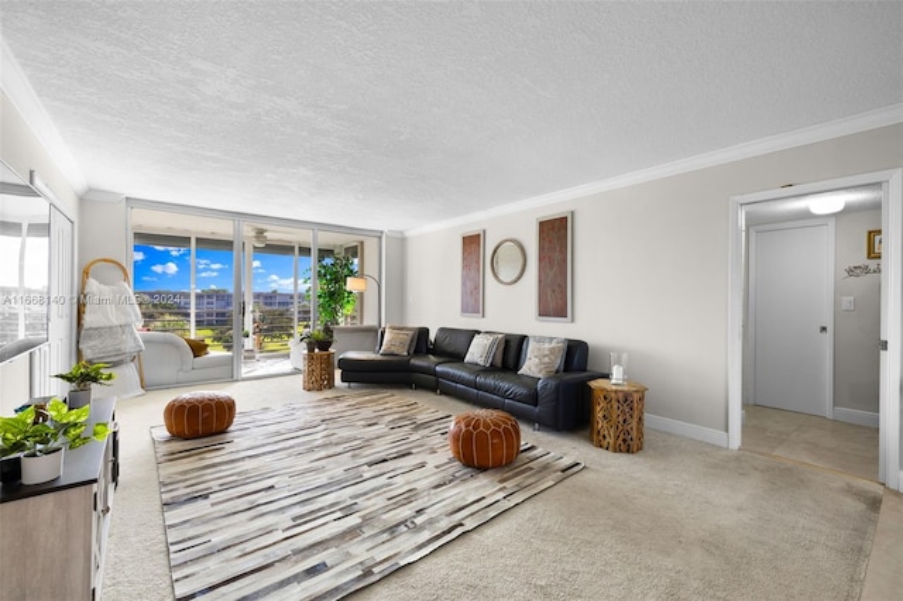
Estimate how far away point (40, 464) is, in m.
1.395
